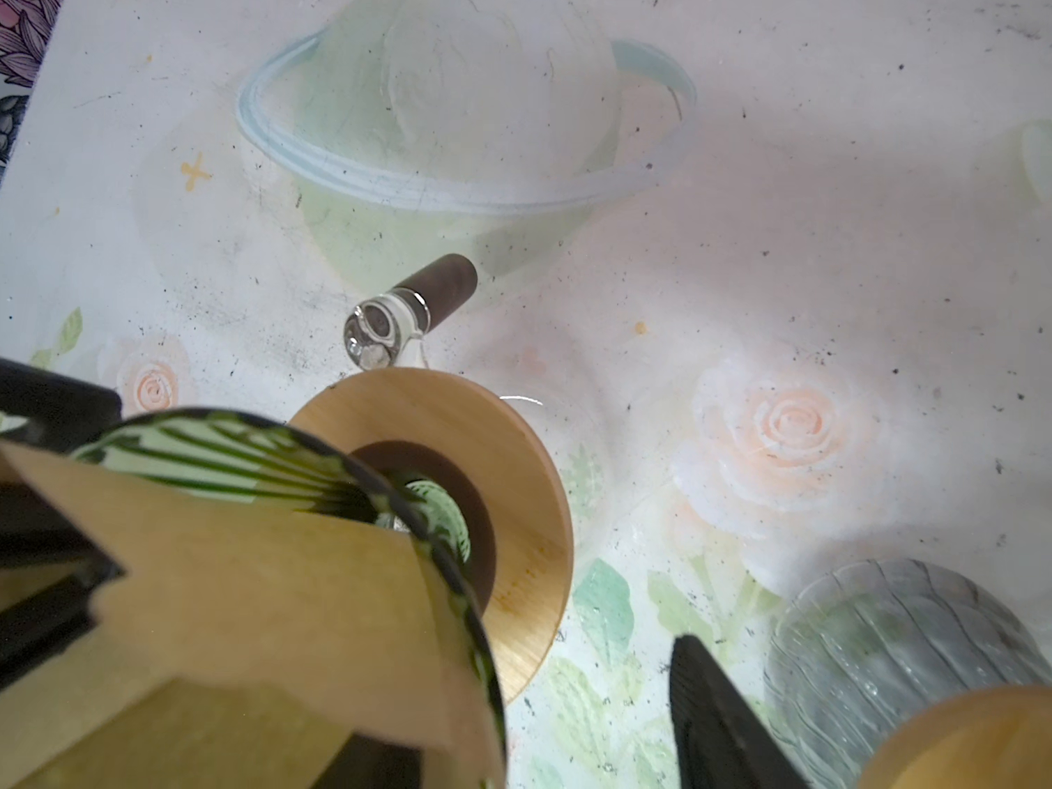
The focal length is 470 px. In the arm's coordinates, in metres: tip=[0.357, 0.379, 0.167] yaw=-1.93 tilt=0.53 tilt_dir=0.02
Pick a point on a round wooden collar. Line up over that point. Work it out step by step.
Round wooden collar: at (384, 412)
Going straight down, the gripper lands at: (580, 598)
Error right in the image ≈ -0.057 m
Error up in the image ≈ 0.047 m
Image right, in the arm's axes = (cos(yaw), sin(yaw)) = (cos(-1.93), sin(-1.93)) = (-0.352, -0.936)
Image up, in the arm's axes = (-sin(yaw), cos(yaw)) = (0.936, -0.352)
Move = error right * image right + error up * image up = -0.057 * (-0.352, -0.936) + 0.047 * (0.936, -0.352) = (0.064, 0.037) m
Goal = tip + move = (0.357, 0.379) + (0.064, 0.037) = (0.421, 0.416) m
Distance to move = sqrt(0.064^2 + 0.037^2) = 0.074 m
Already lined up (within 0.02 m)? 0.074 >= 0.02, so no
